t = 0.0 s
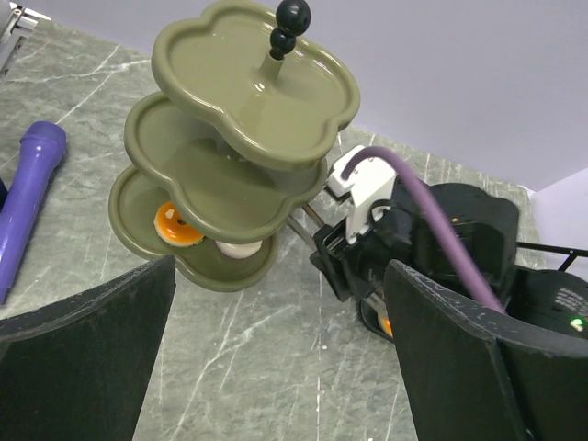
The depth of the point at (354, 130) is thirty inches.
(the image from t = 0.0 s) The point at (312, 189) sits eighteen inches from the camera.
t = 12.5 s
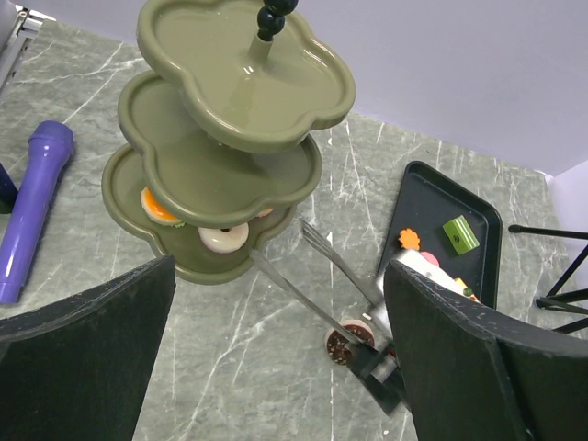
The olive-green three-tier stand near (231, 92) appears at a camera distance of twelve inches.
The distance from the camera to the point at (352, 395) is twenty inches.
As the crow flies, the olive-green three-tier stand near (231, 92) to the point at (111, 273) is twelve inches.
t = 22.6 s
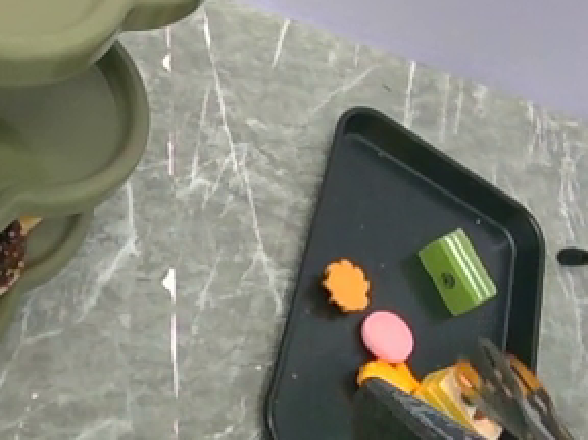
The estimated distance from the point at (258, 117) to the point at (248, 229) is four inches.
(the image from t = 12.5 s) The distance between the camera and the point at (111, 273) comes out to eighteen inches.
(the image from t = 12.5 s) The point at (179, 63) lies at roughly eleven inches from the camera.
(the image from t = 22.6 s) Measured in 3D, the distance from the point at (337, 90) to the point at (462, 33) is six inches.
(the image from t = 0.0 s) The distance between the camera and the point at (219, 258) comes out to twenty inches.
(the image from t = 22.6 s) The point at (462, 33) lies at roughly thirty-three inches from the camera.
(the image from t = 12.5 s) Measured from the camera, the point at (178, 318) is eighteen inches away.
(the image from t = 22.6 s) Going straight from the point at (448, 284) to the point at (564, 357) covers six inches.
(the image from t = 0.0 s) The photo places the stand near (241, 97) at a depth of thirteen inches.
